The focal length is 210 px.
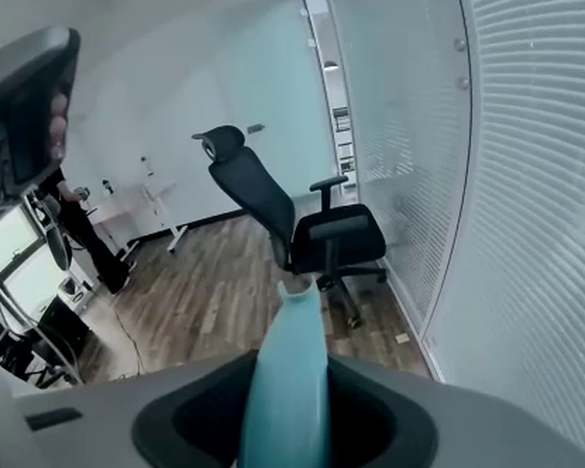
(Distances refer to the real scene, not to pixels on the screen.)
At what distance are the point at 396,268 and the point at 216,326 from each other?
127.5 cm

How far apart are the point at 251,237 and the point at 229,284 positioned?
29.41 inches

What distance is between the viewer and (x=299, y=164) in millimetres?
2575

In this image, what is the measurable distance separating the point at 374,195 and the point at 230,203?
2.016 m

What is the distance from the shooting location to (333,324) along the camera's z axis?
118.0cm

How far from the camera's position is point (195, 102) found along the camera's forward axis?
215.7 cm

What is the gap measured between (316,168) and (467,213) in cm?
221.4

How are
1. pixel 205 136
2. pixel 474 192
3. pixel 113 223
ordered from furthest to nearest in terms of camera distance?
pixel 113 223 > pixel 205 136 > pixel 474 192

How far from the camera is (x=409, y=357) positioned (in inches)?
34.82

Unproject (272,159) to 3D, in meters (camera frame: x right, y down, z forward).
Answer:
(-0.241, -0.911, 2.541)

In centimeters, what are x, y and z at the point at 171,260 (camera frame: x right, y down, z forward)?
(-149.1, 30.3, 238.5)

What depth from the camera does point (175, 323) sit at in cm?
147.3

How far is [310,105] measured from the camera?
2.229 meters

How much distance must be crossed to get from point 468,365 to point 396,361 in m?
0.401

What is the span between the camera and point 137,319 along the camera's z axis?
158.5 centimetres

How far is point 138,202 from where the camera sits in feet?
6.988

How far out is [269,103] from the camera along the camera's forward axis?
2212mm

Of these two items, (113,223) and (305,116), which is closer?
(305,116)

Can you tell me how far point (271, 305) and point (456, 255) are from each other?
1.186 metres

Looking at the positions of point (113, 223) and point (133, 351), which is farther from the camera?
point (113, 223)

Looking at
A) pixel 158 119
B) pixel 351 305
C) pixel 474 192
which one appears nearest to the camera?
pixel 474 192

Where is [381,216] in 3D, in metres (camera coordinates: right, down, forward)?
(0.575, -0.120, 1.316)

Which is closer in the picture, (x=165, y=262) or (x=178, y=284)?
(x=178, y=284)
